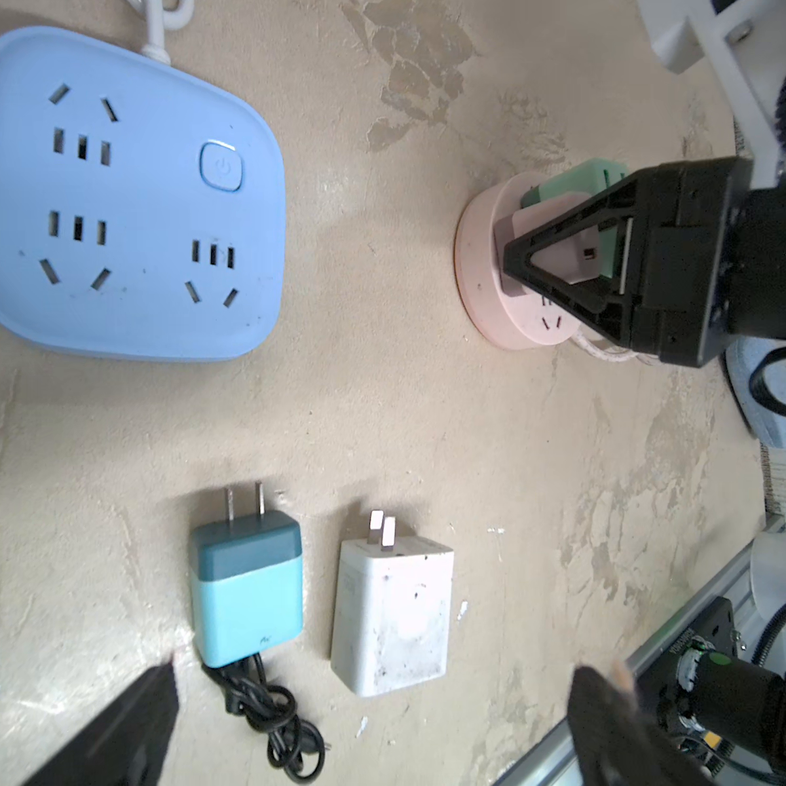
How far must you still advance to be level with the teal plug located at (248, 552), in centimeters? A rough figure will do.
6 centimeters
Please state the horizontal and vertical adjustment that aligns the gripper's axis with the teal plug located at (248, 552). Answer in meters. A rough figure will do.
0.05 meters to the left, then 0.04 meters down
